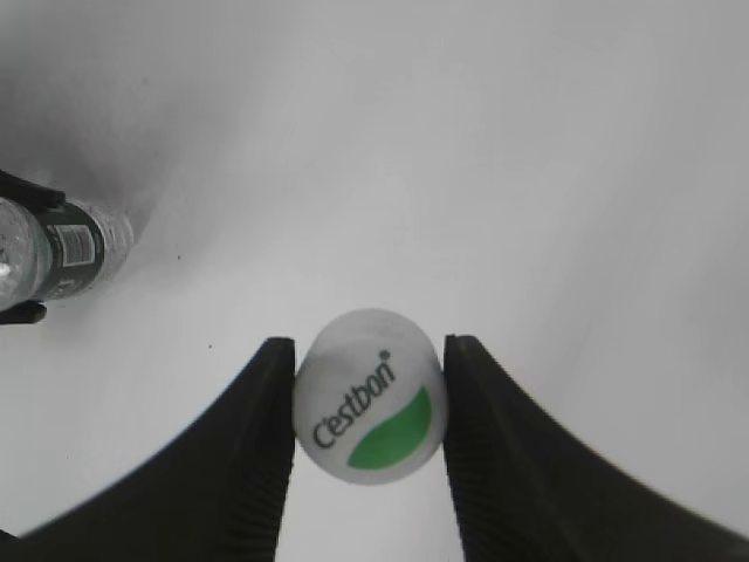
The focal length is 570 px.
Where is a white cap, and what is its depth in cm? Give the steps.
Pixel: (370, 397)
Endpoints: (370, 309), (370, 485)
Span in the image = 485 - 309 = 176 px
True span ~ 3.4 cm
Distance from the camera = focal length * true span / span in the image = 570 * 3.4 / 176 = 11.0 cm
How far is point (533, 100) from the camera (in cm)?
33.0
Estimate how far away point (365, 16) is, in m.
0.332
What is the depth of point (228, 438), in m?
0.081
